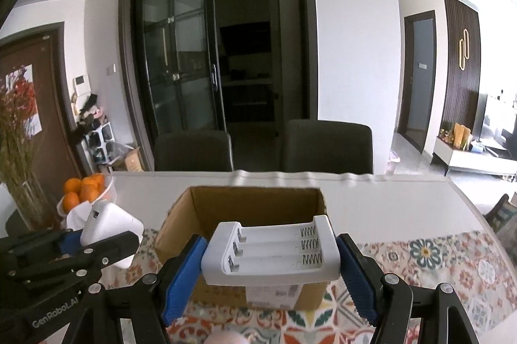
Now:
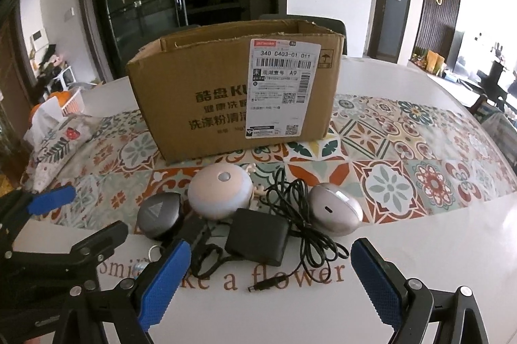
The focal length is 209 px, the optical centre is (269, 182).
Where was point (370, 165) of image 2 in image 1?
[355, 334]
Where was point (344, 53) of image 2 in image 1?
[368, 161]
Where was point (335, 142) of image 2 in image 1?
[330, 311]
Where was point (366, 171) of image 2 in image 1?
[349, 341]
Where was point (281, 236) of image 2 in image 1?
out of view
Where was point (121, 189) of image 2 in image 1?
hidden
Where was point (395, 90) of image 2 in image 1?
[410, 225]
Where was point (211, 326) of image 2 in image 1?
out of view
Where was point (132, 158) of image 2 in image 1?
hidden
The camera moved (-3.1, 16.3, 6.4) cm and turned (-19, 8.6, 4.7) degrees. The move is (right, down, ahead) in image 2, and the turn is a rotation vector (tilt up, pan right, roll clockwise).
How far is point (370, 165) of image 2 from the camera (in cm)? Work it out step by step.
In image 1: (355, 334)
Lens distortion: too large to triangulate
Depth ≈ 26.9 cm
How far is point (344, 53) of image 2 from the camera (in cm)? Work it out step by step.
In image 1: (368, 161)
Lens distortion: too large to triangulate
Depth ≈ 68.9 cm
